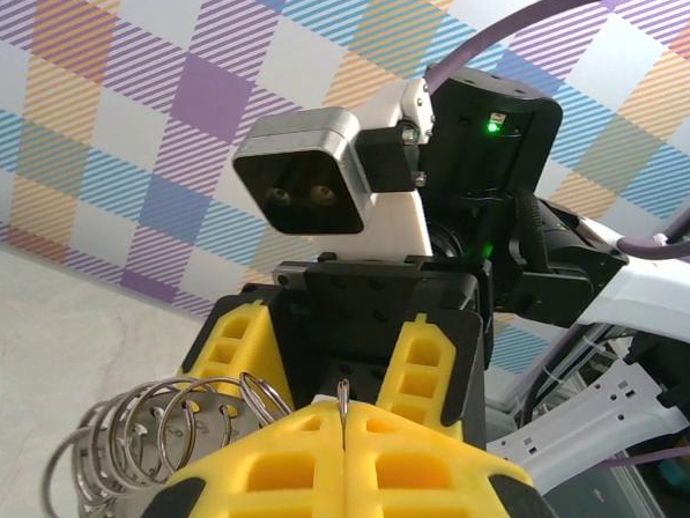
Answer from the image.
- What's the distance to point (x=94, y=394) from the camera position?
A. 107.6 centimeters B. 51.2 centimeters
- B
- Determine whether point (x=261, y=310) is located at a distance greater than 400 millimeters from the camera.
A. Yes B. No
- B
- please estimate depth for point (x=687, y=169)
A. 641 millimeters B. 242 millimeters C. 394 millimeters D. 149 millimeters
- A
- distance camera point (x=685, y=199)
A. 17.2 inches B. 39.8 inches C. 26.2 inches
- C
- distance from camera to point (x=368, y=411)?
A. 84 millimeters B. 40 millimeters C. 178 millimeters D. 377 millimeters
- A
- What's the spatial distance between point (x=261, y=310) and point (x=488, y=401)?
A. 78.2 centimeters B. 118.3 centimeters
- A
